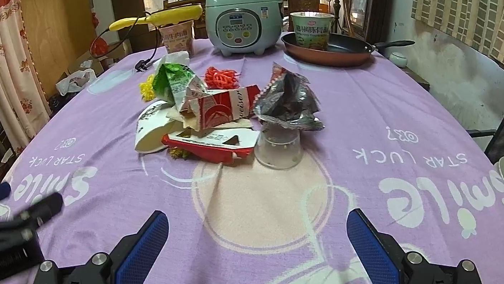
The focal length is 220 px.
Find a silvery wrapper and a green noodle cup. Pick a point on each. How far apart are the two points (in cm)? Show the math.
Silvery wrapper: at (288, 103), depth ≈ 22.4 cm
Green noodle cup: at (312, 26), depth ≈ 44.7 cm
Difference in the image plane ≈ 25.8 cm
Depth difference = 44.7 - 22.4 = 22.3 cm
Straight-line distance = √(difference in the image plane² + depth difference²) = √(25.8² + 22.3²) = 34.1 cm
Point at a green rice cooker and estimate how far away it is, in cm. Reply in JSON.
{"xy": [242, 19], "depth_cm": 46.3}
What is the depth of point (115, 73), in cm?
57.8
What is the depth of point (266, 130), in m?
0.236
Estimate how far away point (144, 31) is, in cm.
188.7
